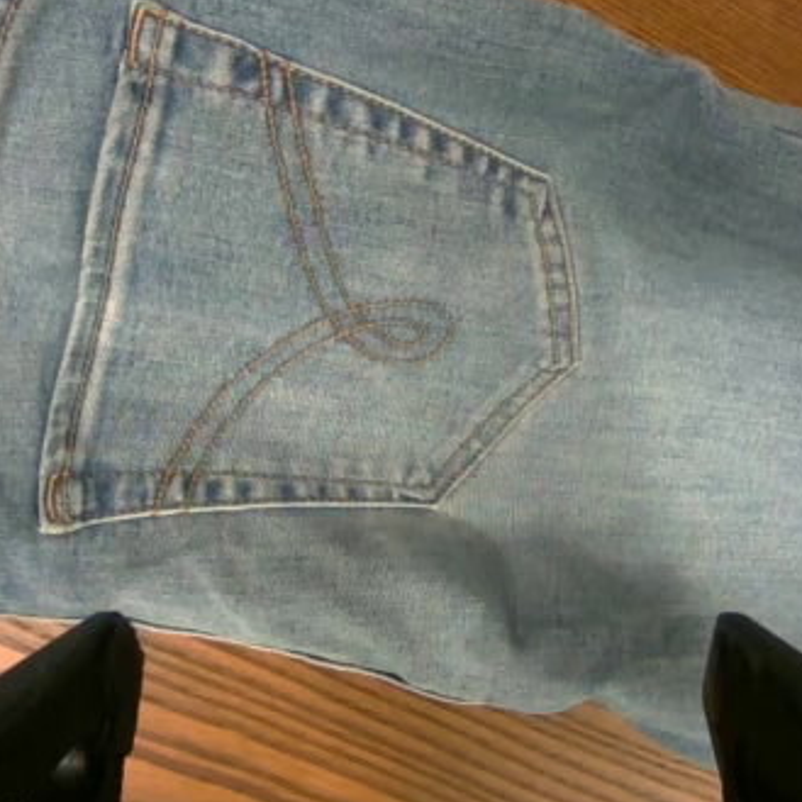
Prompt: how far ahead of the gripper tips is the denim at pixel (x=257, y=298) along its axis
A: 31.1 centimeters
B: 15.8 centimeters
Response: B: 15.8 centimeters

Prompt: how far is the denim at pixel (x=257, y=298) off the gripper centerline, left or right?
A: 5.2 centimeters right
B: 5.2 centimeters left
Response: B: 5.2 centimeters left

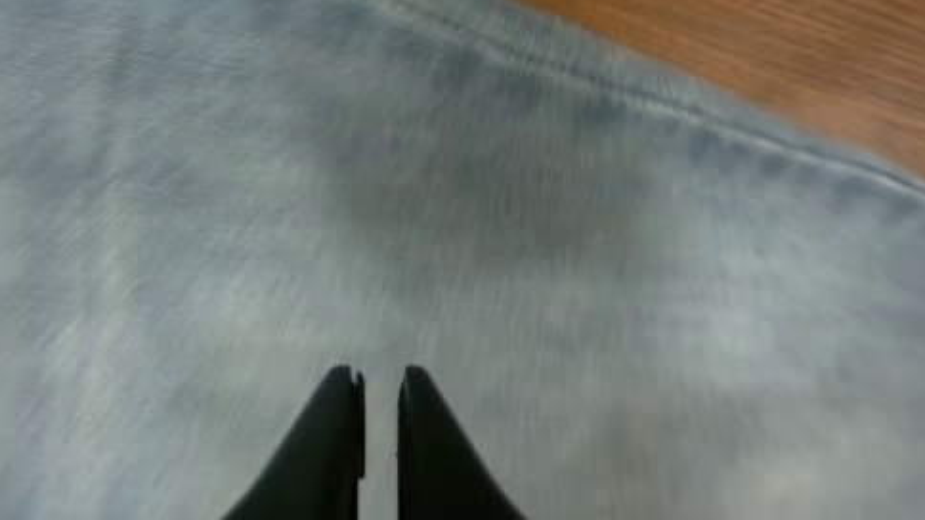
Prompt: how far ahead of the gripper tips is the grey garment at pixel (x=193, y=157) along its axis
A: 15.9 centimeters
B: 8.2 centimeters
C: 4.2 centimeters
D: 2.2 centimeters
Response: C: 4.2 centimeters

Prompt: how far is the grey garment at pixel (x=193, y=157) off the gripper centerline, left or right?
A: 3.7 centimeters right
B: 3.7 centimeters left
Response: B: 3.7 centimeters left

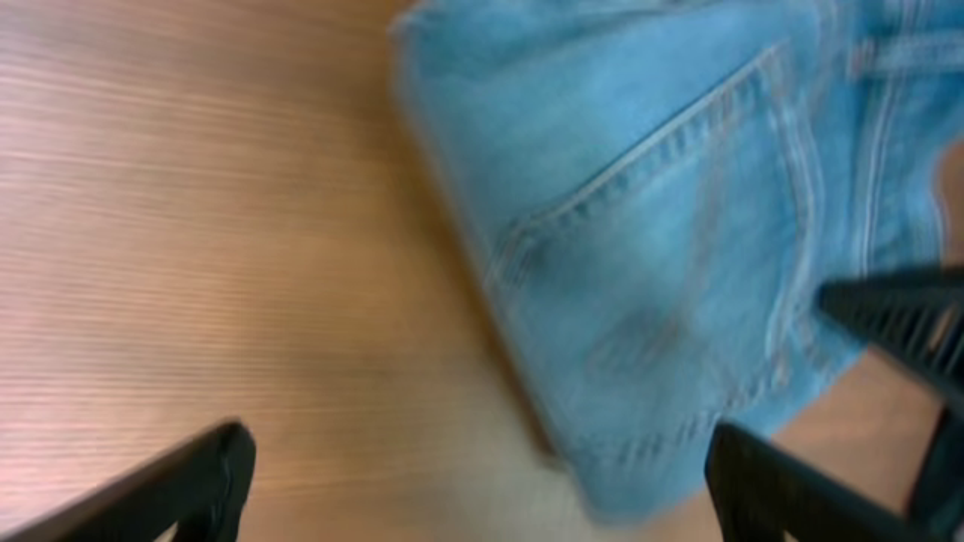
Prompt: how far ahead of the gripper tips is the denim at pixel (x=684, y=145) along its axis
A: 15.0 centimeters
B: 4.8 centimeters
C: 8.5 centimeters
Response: A: 15.0 centimeters

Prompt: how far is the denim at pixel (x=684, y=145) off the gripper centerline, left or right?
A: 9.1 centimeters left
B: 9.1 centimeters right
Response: B: 9.1 centimeters right

